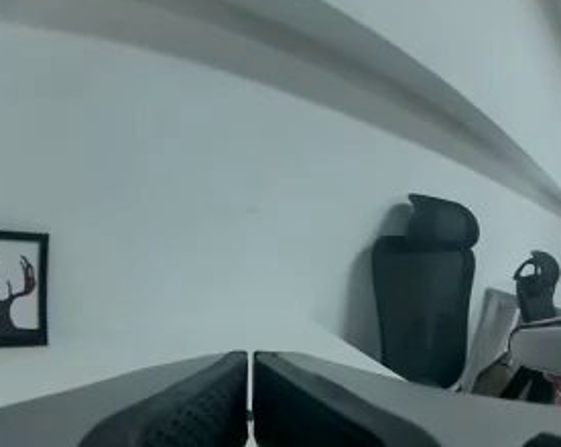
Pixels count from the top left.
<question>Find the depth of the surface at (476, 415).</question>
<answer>6.4 cm</answer>
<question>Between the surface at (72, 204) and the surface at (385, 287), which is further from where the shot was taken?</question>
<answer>the surface at (385, 287)</answer>
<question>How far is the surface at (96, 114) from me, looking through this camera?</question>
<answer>46.6 cm</answer>
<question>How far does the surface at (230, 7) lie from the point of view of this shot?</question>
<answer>55.3 cm</answer>
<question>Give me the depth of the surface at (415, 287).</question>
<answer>90.9 cm</answer>
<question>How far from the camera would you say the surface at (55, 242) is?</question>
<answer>46.3 cm</answer>
